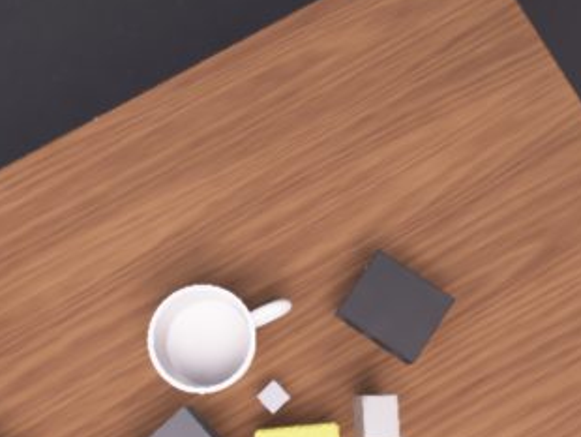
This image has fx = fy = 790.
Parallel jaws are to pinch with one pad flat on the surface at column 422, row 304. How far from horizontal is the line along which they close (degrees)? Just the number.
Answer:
90
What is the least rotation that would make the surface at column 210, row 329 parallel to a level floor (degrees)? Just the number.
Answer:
0
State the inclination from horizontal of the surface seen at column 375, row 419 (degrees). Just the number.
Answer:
0
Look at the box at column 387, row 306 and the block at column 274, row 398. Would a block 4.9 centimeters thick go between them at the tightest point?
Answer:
yes
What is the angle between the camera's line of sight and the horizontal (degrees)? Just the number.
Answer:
78
